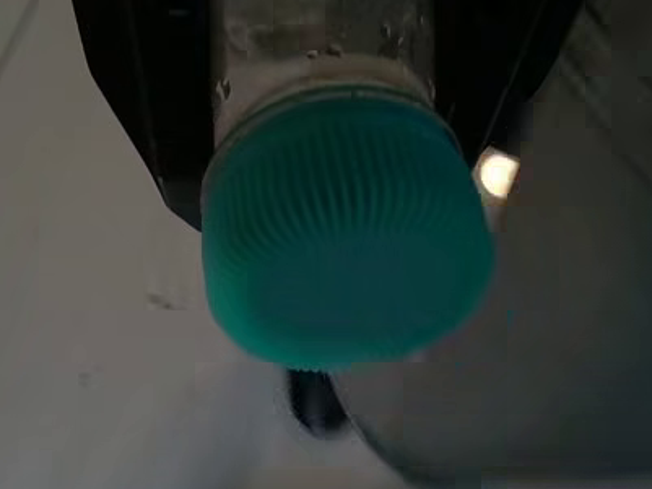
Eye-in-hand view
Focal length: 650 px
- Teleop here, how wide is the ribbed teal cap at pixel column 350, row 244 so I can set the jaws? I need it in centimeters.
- 2.9cm
